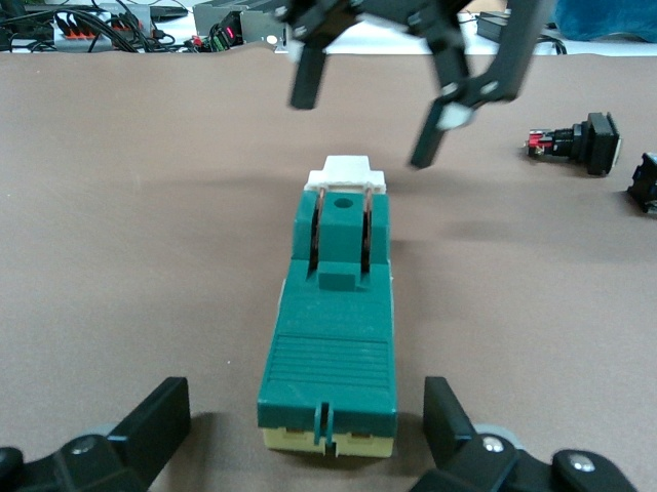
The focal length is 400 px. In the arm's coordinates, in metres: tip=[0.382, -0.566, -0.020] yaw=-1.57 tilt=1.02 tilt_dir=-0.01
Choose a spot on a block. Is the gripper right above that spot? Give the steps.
Block: pixel (334, 327)
Spot straight below the gripper: (306, 400)
Offset right in the picture ≈ 0.011 m
Offset up in the picture ≈ 0.003 m
Picture right, in the arm's axes = (cos(yaw), sin(yaw)) = (cos(-1.57), sin(-1.57)) = (0.001, -1.000)
Picture up, in the arm's axes = (-sin(yaw), cos(yaw)) = (1.000, 0.001)
Move = offset right · picture right + offset up · picture up = 0.011 · (0.001, -1.000) + 0.003 · (1.000, 0.001) = (0.003, -0.011) m
Goal = tip + move = (0.382, -0.566) + (0.003, -0.011) = (0.385, -0.577) m
Distance to move = √(0.003² + (-0.011)²) = 0.011 m
Lined up (within 0.02 m)? 0.011 < 0.02, so yes
